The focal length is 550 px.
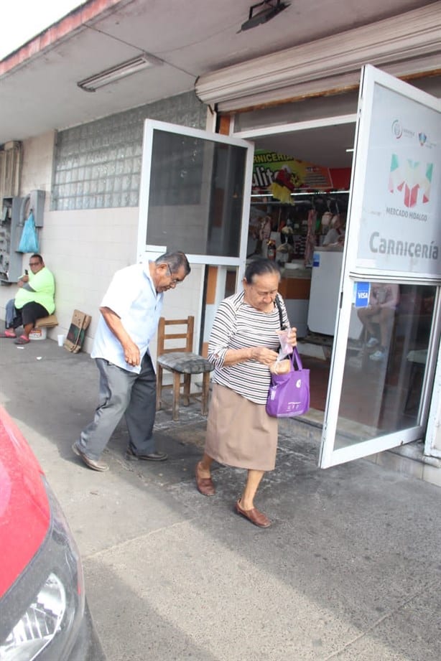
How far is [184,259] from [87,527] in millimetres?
1761

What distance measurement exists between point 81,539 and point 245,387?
3.99 feet

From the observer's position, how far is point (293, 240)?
352 inches

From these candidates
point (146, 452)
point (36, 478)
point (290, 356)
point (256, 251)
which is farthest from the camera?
point (256, 251)

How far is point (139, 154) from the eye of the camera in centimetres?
677

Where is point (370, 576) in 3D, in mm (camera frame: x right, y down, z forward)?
(775, 1268, 2811)

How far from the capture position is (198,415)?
5.27 m

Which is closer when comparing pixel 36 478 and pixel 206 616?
pixel 36 478

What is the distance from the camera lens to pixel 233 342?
313 centimetres

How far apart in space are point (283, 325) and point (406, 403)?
168cm

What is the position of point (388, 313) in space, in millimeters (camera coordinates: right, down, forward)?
(1235, -122, 4020)

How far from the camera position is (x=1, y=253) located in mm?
10062

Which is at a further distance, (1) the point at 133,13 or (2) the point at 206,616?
(1) the point at 133,13

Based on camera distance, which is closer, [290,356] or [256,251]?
[290,356]

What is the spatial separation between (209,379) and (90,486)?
220 centimetres

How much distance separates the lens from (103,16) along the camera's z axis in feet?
14.0

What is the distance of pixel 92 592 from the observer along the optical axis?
2.52 m

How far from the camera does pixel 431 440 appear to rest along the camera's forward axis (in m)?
3.94

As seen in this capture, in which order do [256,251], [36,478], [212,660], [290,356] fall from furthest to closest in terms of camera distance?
[256,251] > [290,356] > [212,660] > [36,478]

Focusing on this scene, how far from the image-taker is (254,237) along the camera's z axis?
8391mm

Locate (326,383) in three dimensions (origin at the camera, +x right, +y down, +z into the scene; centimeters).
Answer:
(120, 60, 617)

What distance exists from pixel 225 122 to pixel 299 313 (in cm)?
324

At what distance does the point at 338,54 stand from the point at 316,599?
12.3 ft
